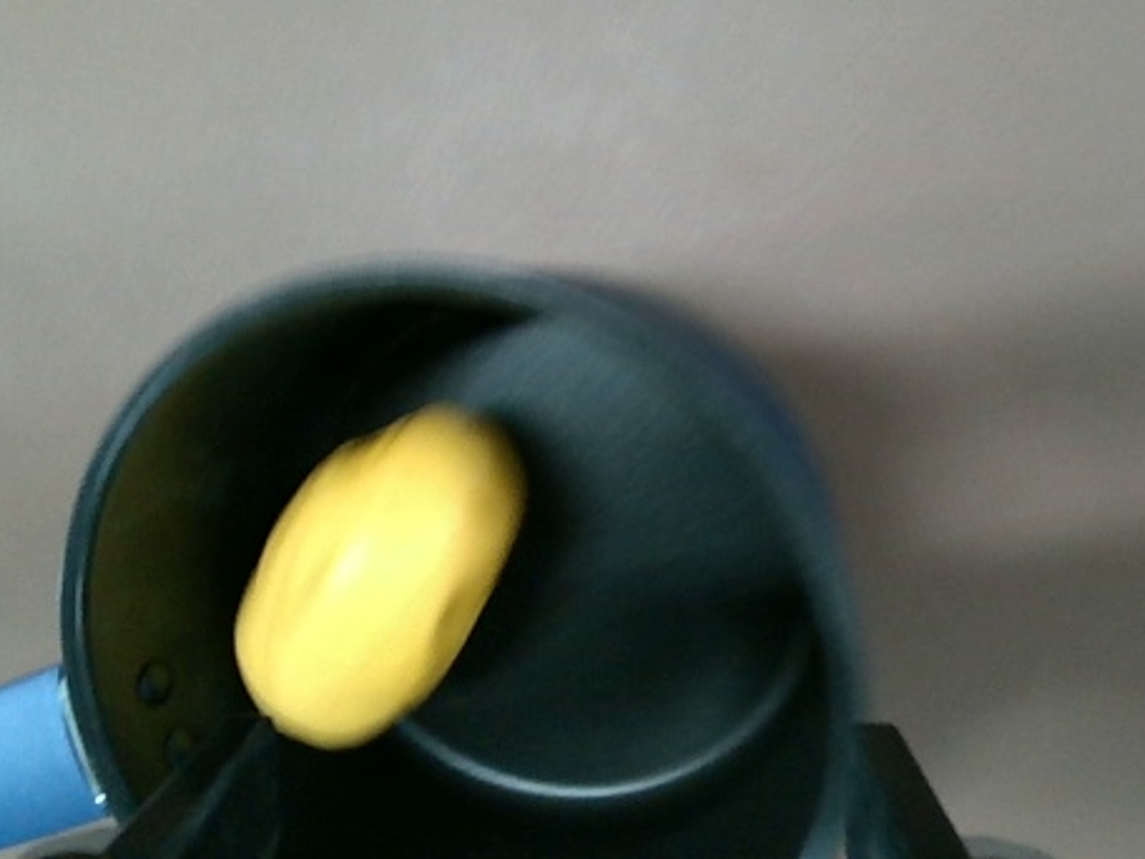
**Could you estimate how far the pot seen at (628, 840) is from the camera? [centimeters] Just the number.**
23.4

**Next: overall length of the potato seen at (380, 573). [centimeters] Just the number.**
8.1

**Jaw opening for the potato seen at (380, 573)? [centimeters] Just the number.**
5.0

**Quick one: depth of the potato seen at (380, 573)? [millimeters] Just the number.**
205

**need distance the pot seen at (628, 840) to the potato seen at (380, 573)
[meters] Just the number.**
0.092

